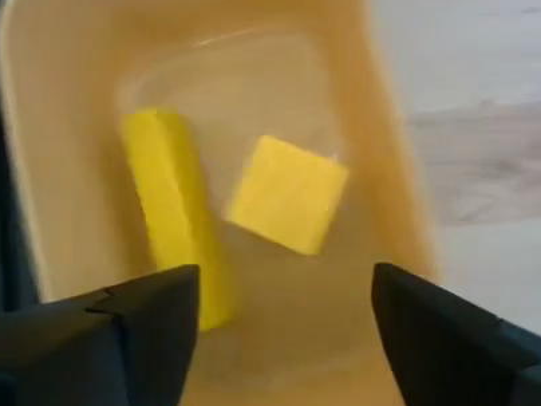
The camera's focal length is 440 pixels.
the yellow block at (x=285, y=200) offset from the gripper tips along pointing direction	3 cm
